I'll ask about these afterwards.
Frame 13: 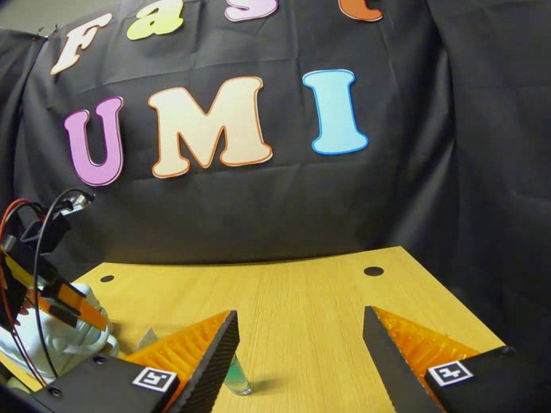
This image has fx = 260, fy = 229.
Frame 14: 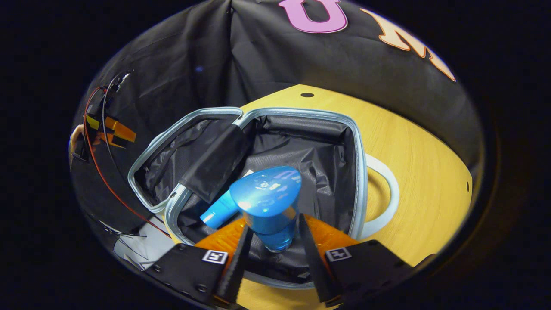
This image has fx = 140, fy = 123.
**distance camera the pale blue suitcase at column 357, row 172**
5.9 inches

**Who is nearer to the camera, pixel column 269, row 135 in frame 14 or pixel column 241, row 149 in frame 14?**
Pixel column 241, row 149 in frame 14

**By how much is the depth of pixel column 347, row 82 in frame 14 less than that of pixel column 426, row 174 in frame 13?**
12.6 inches

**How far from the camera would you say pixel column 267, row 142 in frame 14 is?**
11.2 inches

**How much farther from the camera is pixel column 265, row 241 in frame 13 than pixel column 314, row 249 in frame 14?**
27.7 inches

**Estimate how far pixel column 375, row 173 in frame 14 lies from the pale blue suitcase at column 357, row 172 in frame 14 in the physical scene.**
4.4 inches

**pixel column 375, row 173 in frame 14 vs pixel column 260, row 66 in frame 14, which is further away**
Pixel column 260, row 66 in frame 14

